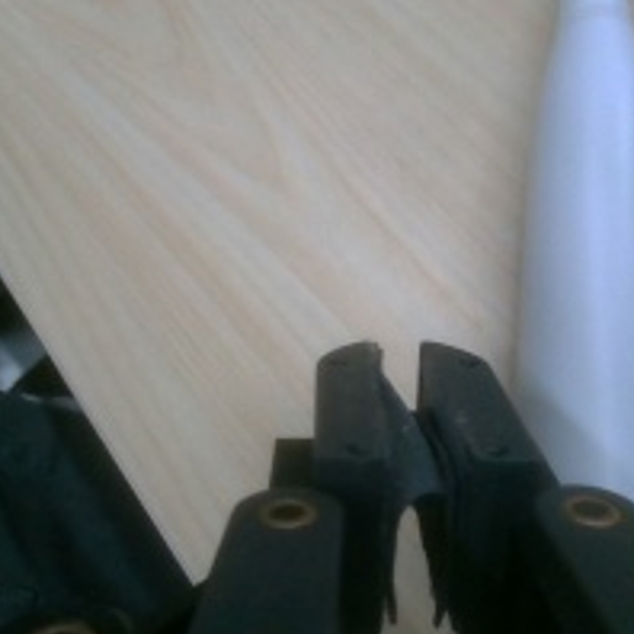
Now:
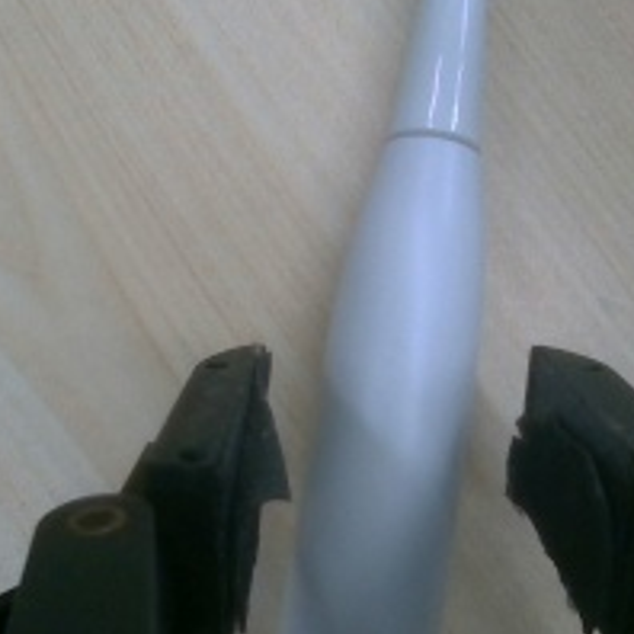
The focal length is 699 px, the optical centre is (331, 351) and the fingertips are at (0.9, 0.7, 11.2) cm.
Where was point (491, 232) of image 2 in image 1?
out of view
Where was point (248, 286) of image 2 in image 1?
[450, 169]
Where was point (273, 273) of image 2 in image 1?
[470, 160]
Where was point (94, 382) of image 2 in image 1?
[327, 249]
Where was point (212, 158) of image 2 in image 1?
[411, 90]
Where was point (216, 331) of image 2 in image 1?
[427, 206]
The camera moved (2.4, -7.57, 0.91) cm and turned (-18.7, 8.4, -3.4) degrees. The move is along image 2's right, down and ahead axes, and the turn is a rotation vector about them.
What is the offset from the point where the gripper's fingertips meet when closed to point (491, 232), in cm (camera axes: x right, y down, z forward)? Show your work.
Same point in image 1: out of view, so can't triangulate
Estimated depth ~ 13.0 cm
Right of the camera = (x - centre x) * depth / focal length = (491 - 331) * 13.0 / 699 = 3.0 cm
Down from the camera = (y - centre y) * depth / focal length = (232 - 351) * 13.0 / 699 = -2.2 cm
From the fingertips = (right, down, depth) - fingertips = (3.0, -2.2, 13.0) - (0.9, 0.7, 11.2) = (2.1, -2.9, 1.8) cm
Between the fingers? no
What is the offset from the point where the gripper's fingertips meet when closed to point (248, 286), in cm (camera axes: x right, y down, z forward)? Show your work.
Same point in image 1: (450, 169)
Lens distortion: small
With the camera's turn undone = (450, 169) rotated by (18.7, -8.4, 3.4) degrees = (375, -97)
Parallax in y = -97 - 286 = -383 px
Pixels from centre = -97 - 351 = -448 px
Depth = (focal length * move down - pixels from centre * move ahead) / parallax = (699 * (-7.57) - (-448) * 0.91) / (-383) = (-5291.43 - (-407.68)) / (-383) = -4883.75 / (-383) = 12.8 cm
Right of the camera = (x - centre x) * depth / focal length = (248 - 331) * 12.8 / 699 = -1.5 cm
Down from the camera = (y - centre y) * depth / focal length = (286 - 351) * 12.8 / 699 = -1.2 cm
From the fingertips = (right, down, depth) - fingertips = (-1.5, -1.2, 12.8) - (0.9, 0.7, 11.2) = (-2.4, -1.9, 1.6) cm
Between the fingers? no
